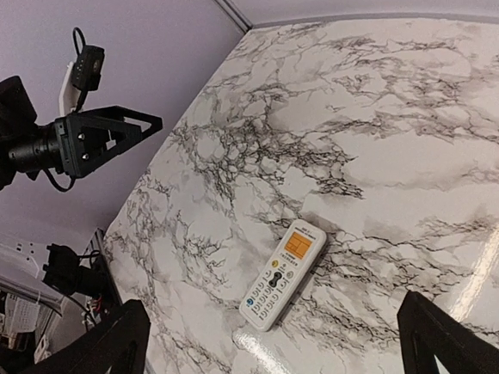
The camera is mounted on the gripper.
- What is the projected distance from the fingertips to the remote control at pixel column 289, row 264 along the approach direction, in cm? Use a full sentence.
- The remote control at pixel column 289, row 264 lies ahead of the gripper tips, along the gripper axis, by 16.8 cm.
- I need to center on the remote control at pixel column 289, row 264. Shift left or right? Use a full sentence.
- Relative to the end effector, the remote control at pixel column 289, row 264 falls on the right.
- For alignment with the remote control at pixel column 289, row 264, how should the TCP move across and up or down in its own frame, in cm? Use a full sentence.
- To line the gripper up with the remote control at pixel column 289, row 264 in its own frame, it should move 2.1 cm right and 14.3 cm down.
